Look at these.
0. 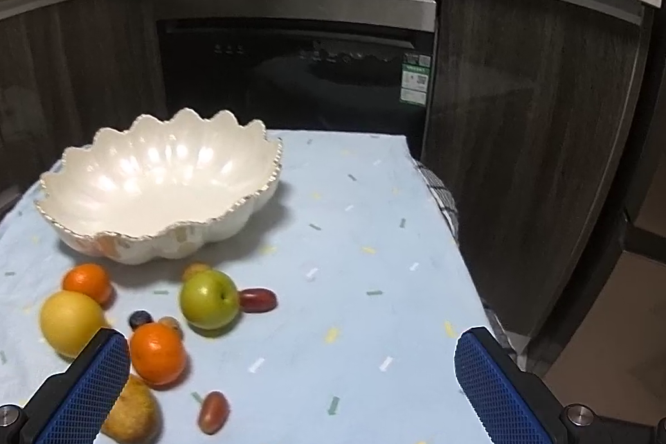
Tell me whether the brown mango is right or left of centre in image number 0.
left

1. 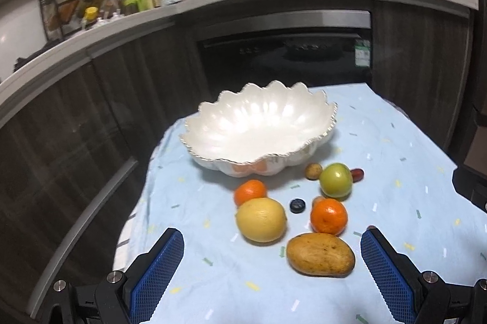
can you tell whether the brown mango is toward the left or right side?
right

